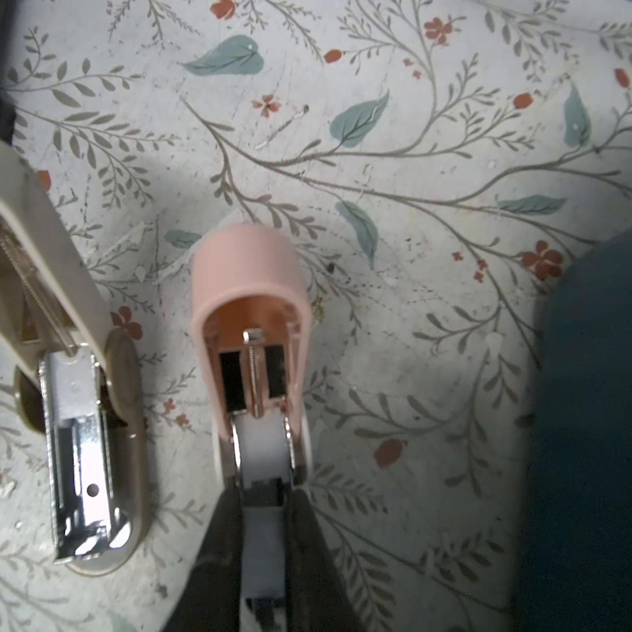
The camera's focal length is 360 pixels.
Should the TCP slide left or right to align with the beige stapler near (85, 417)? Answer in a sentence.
Aligning the TCP with the beige stapler near (85, 417) requires a shift to the left.

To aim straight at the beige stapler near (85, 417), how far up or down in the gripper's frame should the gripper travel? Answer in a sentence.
In the wrist view, the vertical jog that puts the tool tip in line with the beige stapler near (85, 417) is 1.5 centimetres up.

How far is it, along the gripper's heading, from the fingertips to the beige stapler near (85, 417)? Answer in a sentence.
Along the tool axis, the beige stapler near (85, 417) sits beyond the tool tip by 1.7 centimetres.

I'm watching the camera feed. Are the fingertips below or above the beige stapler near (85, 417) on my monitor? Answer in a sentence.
The fingertips appear below the beige stapler near (85, 417) in the frame.

